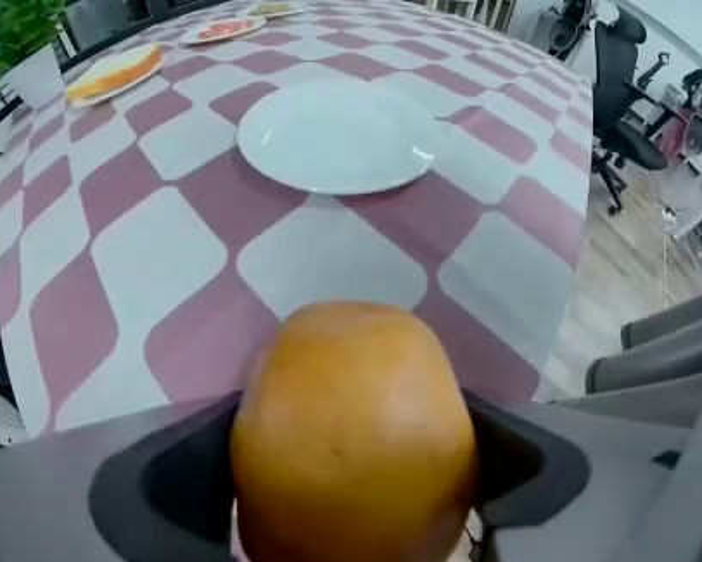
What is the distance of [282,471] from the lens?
2.98 inches

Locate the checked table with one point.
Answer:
(139, 255)

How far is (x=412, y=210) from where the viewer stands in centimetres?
15.7

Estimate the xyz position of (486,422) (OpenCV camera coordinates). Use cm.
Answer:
(5.0, 5.3, 8.5)

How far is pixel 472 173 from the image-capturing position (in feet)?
0.582

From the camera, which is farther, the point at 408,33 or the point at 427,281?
the point at 408,33

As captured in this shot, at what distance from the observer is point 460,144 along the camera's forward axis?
7.60 inches

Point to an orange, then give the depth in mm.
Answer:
(353, 452), 75 mm

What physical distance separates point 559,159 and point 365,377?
27.7 centimetres

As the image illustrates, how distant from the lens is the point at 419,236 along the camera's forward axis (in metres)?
0.149

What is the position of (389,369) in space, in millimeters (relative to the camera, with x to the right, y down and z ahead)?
(12, 28, 79)

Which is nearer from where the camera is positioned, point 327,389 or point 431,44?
point 327,389

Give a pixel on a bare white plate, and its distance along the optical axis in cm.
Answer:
(336, 137), 18.1 cm

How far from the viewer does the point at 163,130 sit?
7.21 inches

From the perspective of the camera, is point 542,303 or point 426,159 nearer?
point 542,303

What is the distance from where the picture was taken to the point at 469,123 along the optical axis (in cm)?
21.0

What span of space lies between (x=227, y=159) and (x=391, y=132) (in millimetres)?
129

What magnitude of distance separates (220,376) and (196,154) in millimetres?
165

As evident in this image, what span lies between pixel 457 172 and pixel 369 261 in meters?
0.106

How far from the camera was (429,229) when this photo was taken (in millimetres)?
151
